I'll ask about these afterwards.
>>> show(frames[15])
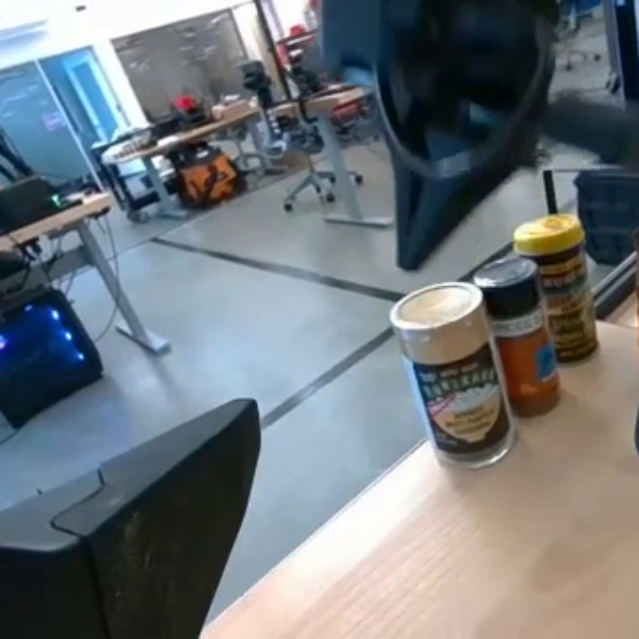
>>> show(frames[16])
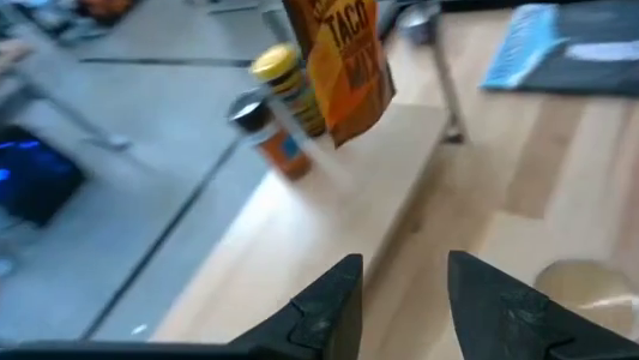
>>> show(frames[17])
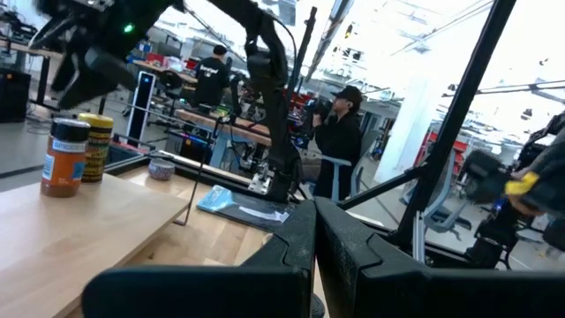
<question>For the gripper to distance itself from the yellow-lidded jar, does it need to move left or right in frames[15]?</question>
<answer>Left.</answer>
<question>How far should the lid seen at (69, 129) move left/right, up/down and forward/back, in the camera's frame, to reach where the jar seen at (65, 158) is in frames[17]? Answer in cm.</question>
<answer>1.1 centimetres to the left, 3.9 centimetres down and 0.7 centimetres forward.</answer>
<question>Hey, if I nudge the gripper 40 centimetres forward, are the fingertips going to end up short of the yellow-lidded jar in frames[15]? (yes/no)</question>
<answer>No.</answer>
